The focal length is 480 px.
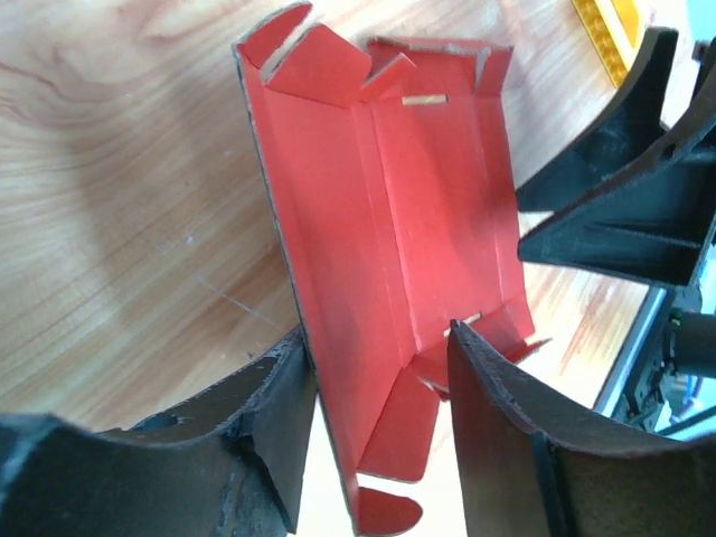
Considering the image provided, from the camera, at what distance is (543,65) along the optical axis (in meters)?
0.319

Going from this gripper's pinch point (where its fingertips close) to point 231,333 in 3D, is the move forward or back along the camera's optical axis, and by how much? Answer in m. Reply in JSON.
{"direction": "forward", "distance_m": 0.036}

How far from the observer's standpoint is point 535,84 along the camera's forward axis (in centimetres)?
31.3

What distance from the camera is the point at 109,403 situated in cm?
16.0

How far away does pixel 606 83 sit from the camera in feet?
1.245

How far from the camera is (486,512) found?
8.6cm

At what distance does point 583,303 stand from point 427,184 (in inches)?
7.61

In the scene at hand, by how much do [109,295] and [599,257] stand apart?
21.1 cm

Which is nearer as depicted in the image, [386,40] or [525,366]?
[386,40]

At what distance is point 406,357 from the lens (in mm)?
226

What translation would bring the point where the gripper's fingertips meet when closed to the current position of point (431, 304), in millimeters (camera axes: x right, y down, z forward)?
(30, 0, 100)

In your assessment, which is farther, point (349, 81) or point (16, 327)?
point (349, 81)

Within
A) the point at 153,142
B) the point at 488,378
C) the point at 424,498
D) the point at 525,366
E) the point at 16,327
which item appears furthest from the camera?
the point at 525,366

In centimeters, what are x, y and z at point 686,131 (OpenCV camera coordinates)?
(13.3, -5.6, 18.7)

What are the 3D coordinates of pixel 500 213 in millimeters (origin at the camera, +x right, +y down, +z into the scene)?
(85, -33, 284)

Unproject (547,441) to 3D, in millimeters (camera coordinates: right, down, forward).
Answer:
(24, 22, 60)

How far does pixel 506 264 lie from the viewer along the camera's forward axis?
29.0cm

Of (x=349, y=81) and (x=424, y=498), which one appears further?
(x=424, y=498)

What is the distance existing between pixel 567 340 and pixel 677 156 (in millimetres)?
190

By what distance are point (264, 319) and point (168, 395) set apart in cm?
4.4

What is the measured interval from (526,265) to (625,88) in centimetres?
11.7

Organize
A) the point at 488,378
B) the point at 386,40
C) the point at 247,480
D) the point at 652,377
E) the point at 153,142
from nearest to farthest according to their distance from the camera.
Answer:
1. the point at 247,480
2. the point at 488,378
3. the point at 153,142
4. the point at 386,40
5. the point at 652,377

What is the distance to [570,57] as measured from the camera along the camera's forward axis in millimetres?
342

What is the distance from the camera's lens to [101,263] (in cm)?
15.8

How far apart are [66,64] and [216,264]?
0.252 ft

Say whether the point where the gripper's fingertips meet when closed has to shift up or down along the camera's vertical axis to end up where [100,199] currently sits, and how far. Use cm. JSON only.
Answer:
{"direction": "up", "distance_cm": 4.1}

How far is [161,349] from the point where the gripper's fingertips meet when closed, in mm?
79
